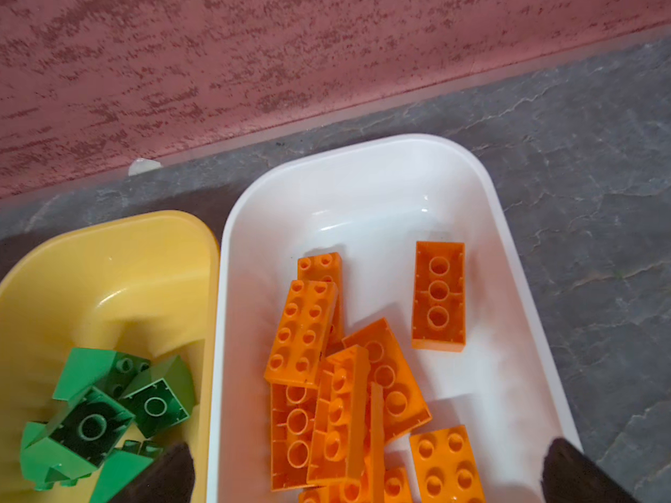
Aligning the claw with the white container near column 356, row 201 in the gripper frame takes two millimetres left and four millimetres up.
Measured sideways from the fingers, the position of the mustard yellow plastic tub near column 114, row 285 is one hundred ninety-six millimetres left.
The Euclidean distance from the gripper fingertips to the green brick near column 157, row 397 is one hundred ninety-one millimetres.
